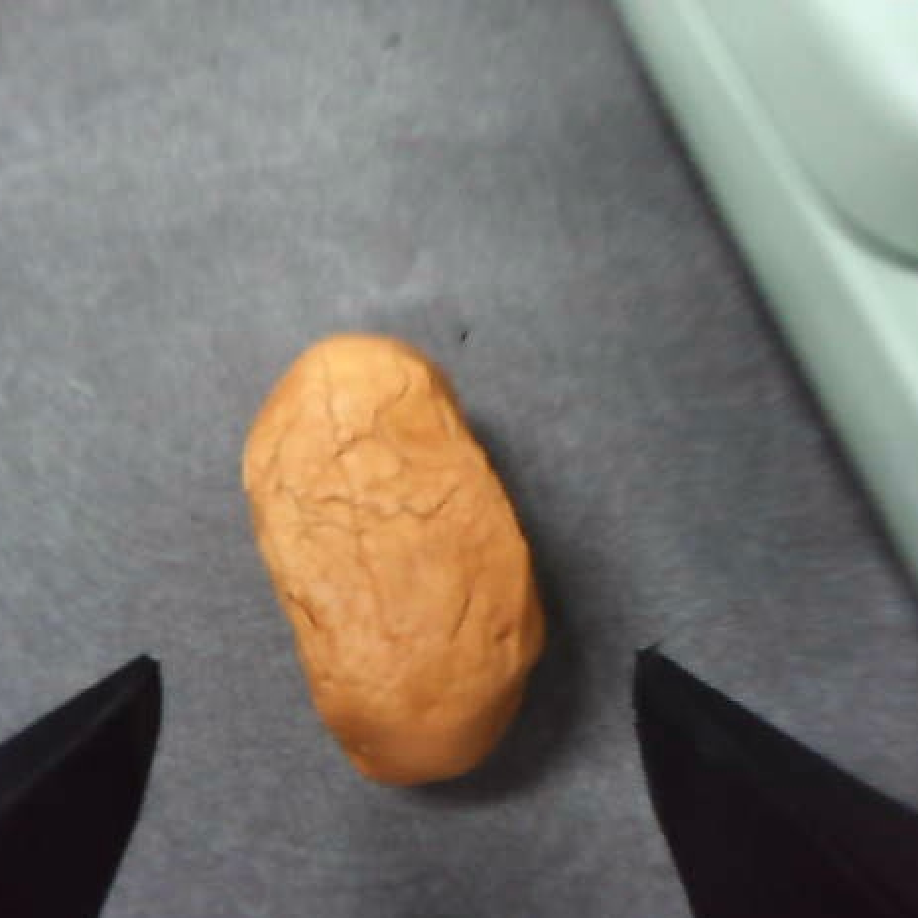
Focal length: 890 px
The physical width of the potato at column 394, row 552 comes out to 46 mm.
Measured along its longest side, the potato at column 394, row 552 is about 86 mm.
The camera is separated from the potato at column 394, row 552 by 159 mm.
